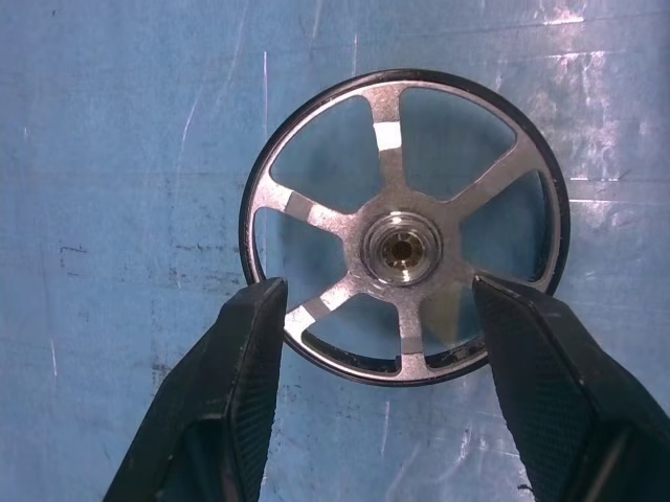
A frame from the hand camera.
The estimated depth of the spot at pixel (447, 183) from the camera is 11.6 centimetres.
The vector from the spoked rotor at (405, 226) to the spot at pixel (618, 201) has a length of 5.5 centimetres.
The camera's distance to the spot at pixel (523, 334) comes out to 8.0 centimetres.
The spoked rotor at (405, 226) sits 10.9 centimetres from the camera.
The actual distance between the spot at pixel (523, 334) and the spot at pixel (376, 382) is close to 5.3 centimetres.
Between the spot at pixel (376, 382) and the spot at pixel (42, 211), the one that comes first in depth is the spot at pixel (376, 382).
